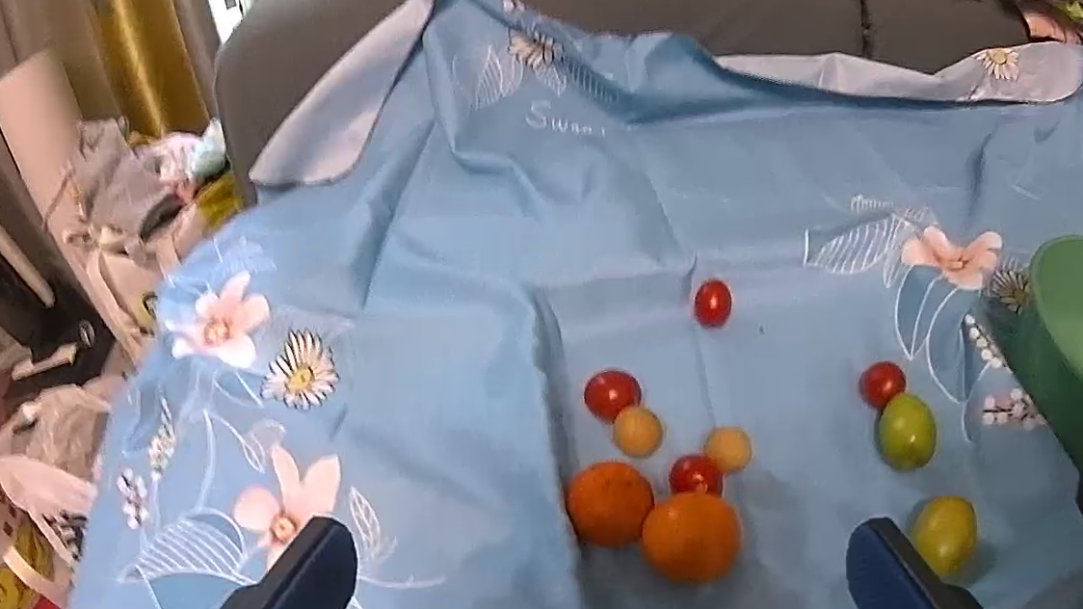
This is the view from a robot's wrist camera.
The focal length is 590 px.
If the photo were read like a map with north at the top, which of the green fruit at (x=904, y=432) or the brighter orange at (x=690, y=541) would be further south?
the brighter orange
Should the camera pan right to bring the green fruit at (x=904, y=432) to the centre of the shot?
yes
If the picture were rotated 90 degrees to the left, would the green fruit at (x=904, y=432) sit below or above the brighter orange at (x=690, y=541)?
above
